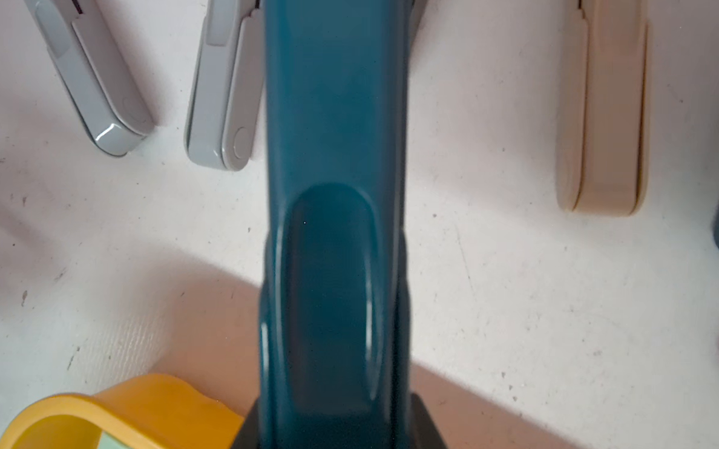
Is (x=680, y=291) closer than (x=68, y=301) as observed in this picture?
Yes

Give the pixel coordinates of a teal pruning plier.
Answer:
[332, 75]

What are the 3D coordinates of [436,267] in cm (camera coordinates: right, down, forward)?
(3.9, 2.0, 21.7)

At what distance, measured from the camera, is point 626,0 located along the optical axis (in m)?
0.16

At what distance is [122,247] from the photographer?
0.26 meters

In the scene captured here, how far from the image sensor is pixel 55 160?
10.52 inches

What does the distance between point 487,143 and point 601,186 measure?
5.7cm

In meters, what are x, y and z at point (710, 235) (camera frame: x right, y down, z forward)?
(0.157, 0.004, 0.189)

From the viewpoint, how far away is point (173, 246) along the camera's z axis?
0.25 m

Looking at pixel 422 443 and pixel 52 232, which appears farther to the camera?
pixel 52 232

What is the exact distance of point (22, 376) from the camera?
28.1 centimetres

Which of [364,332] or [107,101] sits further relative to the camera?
[107,101]

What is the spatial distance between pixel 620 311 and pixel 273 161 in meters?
0.20

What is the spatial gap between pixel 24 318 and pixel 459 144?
30.7cm

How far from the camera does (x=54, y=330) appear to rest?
0.897 feet

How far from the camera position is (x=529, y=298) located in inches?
8.18

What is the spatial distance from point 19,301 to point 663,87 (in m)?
0.40

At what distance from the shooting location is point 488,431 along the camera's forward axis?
216 mm
